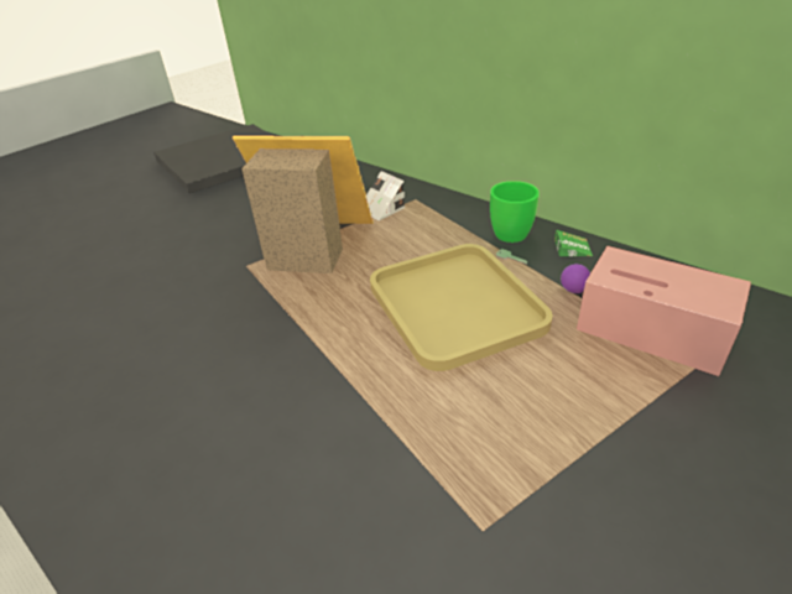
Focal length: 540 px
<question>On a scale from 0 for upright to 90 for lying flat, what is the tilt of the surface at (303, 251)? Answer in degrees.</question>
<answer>0</answer>
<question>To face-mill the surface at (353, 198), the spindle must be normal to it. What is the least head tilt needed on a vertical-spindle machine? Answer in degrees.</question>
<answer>64</answer>
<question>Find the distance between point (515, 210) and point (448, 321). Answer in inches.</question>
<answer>8.6</answer>
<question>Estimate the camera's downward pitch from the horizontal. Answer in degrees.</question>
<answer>38</answer>
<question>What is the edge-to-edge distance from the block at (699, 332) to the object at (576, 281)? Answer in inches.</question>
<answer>0.4</answer>
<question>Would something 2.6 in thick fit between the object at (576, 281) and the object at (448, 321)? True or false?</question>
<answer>false</answer>
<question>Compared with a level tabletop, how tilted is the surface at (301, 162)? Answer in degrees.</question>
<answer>0</answer>
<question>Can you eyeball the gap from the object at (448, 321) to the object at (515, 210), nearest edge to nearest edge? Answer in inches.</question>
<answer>1.9</answer>
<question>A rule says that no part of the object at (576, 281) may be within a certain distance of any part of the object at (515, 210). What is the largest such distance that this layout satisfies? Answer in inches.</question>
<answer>4.5</answer>
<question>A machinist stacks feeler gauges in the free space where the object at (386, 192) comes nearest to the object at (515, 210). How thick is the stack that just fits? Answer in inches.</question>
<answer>6.5</answer>
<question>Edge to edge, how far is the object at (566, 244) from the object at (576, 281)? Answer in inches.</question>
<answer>2.6</answer>
